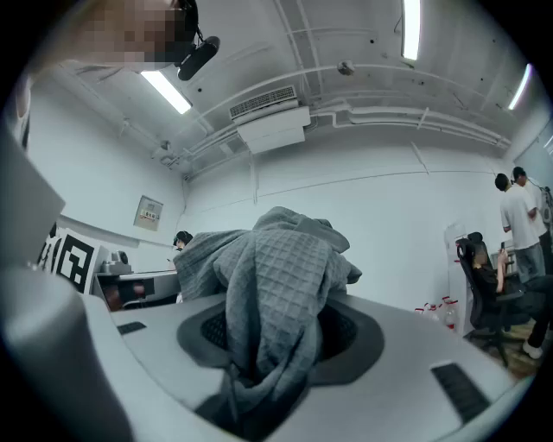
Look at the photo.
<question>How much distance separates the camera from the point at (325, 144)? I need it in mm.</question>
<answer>1892 millimetres</answer>
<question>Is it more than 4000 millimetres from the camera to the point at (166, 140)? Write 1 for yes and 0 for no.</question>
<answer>0</answer>
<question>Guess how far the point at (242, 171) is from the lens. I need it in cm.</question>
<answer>226.0 centimetres</answer>
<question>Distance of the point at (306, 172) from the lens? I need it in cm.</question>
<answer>184.6 centimetres</answer>
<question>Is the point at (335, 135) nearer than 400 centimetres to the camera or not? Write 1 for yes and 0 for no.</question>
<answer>1</answer>
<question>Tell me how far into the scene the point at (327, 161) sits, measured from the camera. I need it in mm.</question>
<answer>1794 millimetres</answer>
